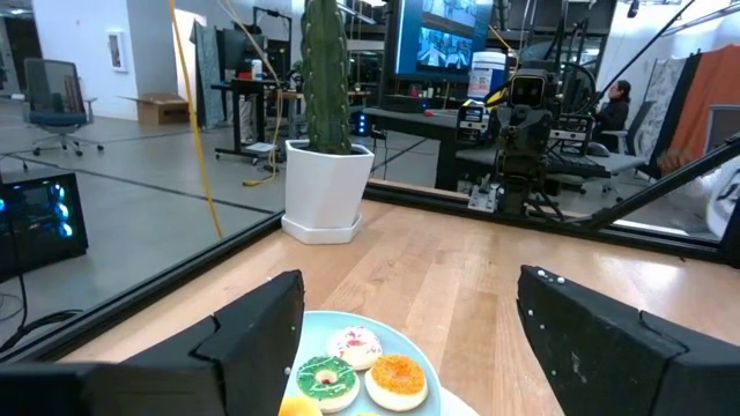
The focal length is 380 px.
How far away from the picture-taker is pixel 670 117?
3.987 meters

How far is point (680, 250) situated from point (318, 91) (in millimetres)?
667

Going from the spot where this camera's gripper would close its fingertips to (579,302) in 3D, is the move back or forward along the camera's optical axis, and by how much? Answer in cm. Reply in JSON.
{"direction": "back", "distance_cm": 3.1}

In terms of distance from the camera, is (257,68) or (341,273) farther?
(257,68)

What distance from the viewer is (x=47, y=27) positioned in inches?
198.33

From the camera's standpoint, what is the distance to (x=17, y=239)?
1.873 meters

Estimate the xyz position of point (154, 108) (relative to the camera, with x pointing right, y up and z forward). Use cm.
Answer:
(-322.3, 152.8, 547.2)

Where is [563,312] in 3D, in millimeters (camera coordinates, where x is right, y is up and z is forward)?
(42, -22, 83)

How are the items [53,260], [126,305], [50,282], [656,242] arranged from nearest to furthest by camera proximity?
1. [126,305]
2. [656,242]
3. [50,282]
4. [53,260]

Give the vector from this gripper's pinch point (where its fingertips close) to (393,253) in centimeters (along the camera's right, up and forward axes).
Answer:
(2.0, -4.3, 45.1)

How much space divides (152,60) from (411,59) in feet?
18.613

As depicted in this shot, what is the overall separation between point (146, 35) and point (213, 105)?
1.596m

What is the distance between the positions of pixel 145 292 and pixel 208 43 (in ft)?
15.956

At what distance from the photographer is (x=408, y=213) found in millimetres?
739

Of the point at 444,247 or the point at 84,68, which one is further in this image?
the point at 84,68

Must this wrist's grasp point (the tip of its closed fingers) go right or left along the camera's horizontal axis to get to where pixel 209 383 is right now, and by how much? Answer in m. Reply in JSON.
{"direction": "left", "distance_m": 0.035}

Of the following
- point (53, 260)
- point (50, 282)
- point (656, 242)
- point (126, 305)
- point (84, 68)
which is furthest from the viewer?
point (84, 68)

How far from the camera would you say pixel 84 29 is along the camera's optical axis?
5071mm

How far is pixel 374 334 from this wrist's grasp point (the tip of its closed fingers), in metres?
0.257

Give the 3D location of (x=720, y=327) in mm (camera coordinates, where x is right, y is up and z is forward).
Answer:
(412, -137, 440)

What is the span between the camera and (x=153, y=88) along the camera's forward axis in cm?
556.4

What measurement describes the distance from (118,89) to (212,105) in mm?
1599

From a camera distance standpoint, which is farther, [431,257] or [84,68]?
[84,68]

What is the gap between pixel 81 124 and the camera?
388.6 centimetres

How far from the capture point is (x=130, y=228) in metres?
2.467

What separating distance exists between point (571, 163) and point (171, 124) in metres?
6.212

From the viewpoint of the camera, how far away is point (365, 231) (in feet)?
2.085
